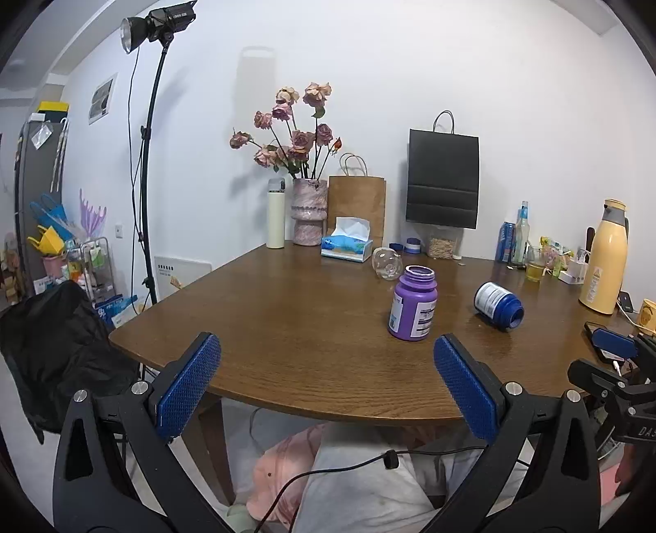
* **measured depth of the surface at 251,322 (m):** 0.366
* **depth offset the surface at 251,295 relative to the surface at 319,404 (m):** 0.240
* **measured depth of the surface at 285,131 (m):** 0.905
* **the surface at 257,188 z-depth (m):** 1.000
* **camera range to the surface at 391,265 (m):** 0.579
* **depth at the surface at 356,105 (m):** 0.842
